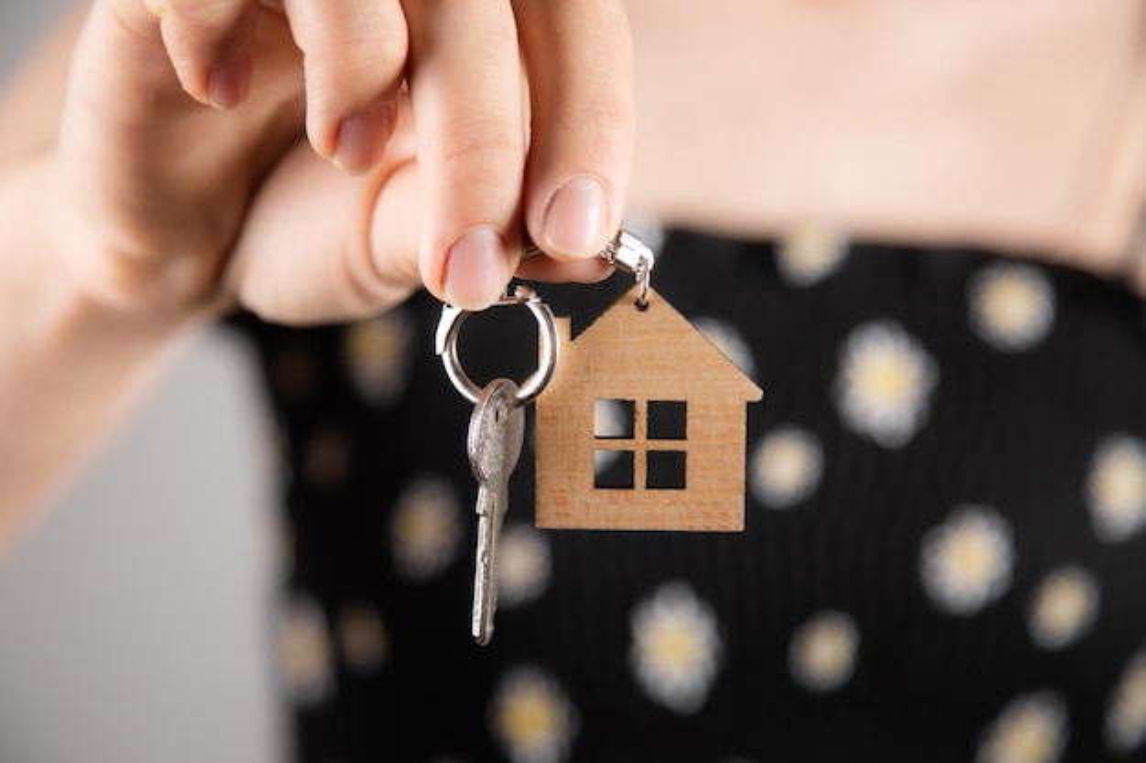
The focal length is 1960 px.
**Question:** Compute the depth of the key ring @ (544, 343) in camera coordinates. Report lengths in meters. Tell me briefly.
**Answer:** The key ring @ (544, 343) has a depth from the camera of 0.319 meters.

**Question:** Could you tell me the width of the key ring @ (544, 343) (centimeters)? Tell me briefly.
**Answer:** To fit around the key ring @ (544, 343), the fingers should spread 2.0 centimeters.

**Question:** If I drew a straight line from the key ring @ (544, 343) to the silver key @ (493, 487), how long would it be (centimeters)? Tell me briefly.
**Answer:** The straight-line distance between the key ring @ (544, 343) and the silver key @ (493, 487) is 2.5 centimeters.

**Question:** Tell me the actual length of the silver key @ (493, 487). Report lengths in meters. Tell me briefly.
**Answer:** Measured along its longest side, the silver key @ (493, 487) is about 0.043 meters.

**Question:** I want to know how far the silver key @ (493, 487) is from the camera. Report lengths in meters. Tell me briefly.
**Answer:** In this image, the depth of the silver key @ (493, 487) is roughly 0.321 meters.

